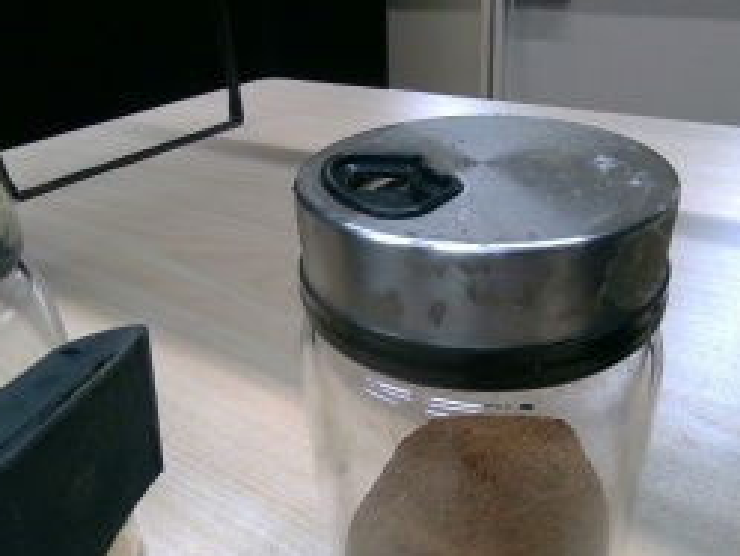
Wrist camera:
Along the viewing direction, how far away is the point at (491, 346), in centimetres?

8

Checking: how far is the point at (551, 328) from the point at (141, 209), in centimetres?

36

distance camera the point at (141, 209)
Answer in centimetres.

39

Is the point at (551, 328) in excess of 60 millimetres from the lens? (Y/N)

Y.

